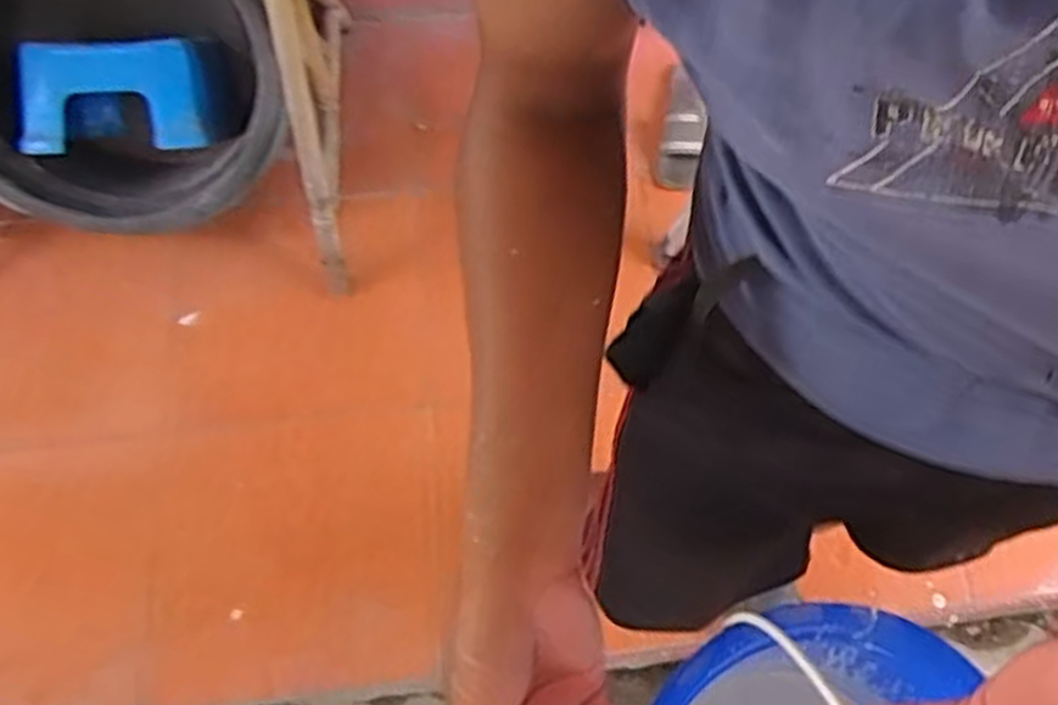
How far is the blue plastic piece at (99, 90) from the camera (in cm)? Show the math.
Endpoints: (18, 101), (229, 94)
True size ≈ 31.9 cm
Size in pixels = √((229 − 18)² + (101 − 94)²) = 211 px
Focal length ≈ 940 px
Depth = focal length × true size / size in pixels = 940 × 31.9 / 211 = 142.1 cm
